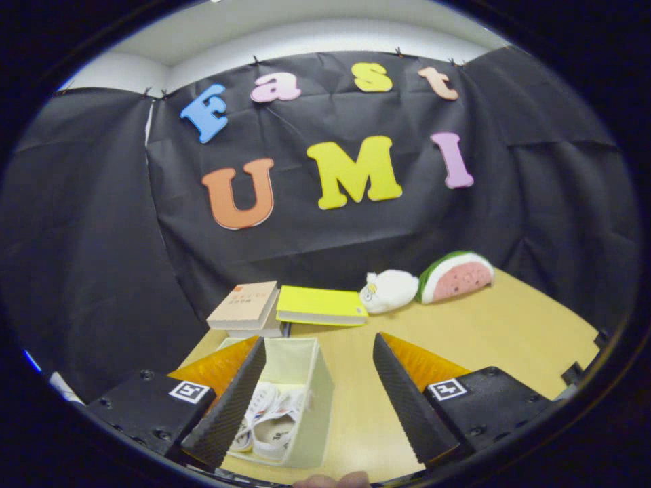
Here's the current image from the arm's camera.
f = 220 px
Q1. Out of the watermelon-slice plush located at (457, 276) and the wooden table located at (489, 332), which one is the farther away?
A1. The watermelon-slice plush.

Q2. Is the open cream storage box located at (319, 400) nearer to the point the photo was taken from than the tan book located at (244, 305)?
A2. Yes.

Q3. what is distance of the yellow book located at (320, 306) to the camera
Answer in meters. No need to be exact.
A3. 0.61m.

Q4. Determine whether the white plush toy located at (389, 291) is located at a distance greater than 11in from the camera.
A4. Yes.

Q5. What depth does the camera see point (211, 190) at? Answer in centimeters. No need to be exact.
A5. 85cm.

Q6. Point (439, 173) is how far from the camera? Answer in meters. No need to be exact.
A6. 0.83m.

